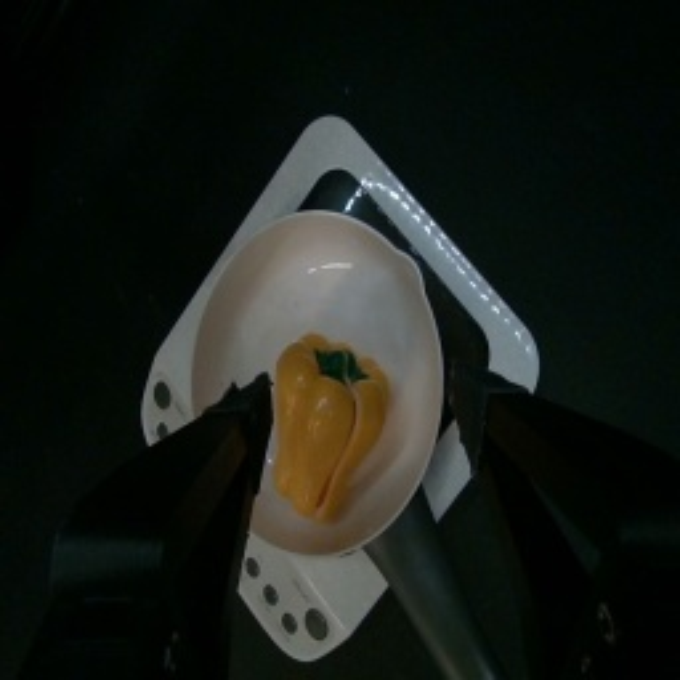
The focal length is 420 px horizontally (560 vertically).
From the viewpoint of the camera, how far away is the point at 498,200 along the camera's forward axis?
24.0cm

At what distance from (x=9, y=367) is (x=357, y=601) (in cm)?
30.1

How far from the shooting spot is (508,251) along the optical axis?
237 mm

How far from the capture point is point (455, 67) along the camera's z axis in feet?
0.826

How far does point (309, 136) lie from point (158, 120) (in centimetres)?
13.6

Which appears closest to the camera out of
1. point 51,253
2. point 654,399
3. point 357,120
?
point 654,399

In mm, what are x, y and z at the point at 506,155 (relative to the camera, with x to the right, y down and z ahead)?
(95, -79, 241)

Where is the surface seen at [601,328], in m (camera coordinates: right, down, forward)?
(0.140, -0.004, 0.223)

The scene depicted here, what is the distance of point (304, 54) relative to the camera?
0.912ft

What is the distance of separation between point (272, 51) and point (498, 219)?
0.570 feet

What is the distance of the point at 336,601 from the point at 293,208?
165 millimetres

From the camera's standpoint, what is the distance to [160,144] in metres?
0.302

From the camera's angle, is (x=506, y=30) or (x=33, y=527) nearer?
(x=506, y=30)

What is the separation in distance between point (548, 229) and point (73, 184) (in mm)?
337

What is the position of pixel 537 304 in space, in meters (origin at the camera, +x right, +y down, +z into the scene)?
(0.109, -0.014, 0.231)

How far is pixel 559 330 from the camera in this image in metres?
0.228

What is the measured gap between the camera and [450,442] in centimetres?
21.4

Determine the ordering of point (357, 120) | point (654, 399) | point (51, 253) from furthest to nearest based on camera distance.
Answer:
point (51, 253), point (357, 120), point (654, 399)

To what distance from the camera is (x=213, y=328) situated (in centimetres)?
21.8

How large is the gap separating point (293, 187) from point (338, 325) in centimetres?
6.7

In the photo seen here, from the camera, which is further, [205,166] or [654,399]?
[205,166]

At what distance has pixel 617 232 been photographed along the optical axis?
0.736 feet
